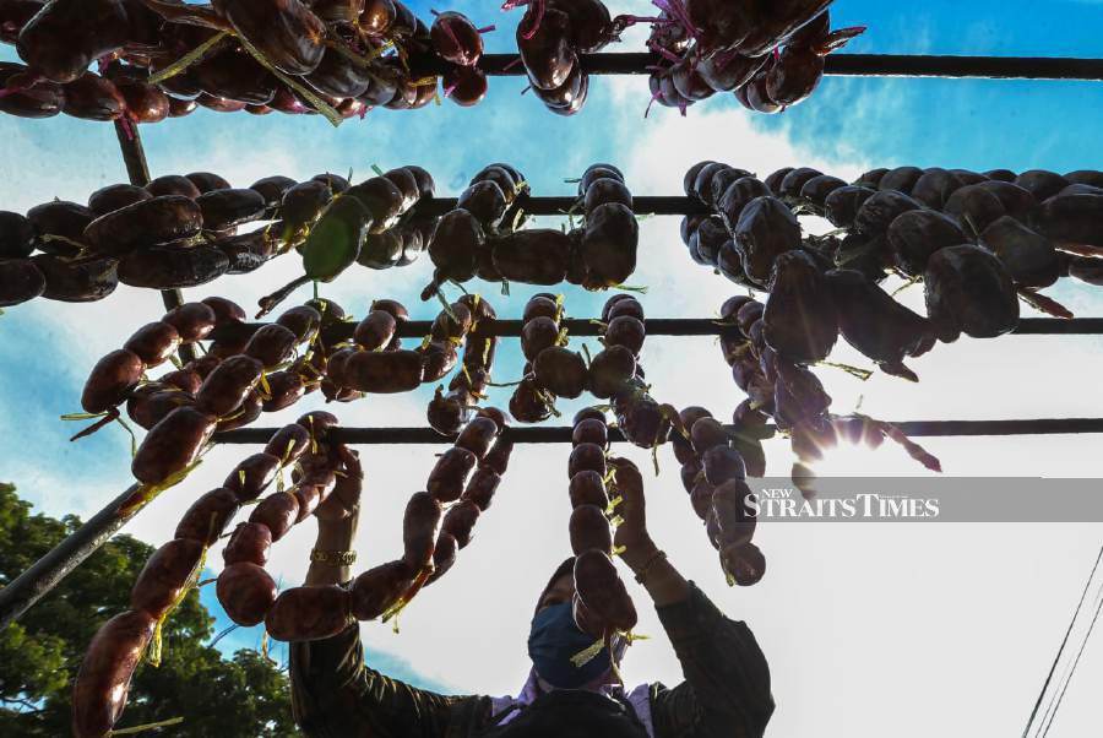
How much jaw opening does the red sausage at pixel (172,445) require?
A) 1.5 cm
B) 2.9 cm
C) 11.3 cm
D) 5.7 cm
D)
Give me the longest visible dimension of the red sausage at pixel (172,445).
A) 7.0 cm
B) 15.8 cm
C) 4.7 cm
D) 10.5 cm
D)
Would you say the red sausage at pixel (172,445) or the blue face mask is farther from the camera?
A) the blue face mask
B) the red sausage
A)
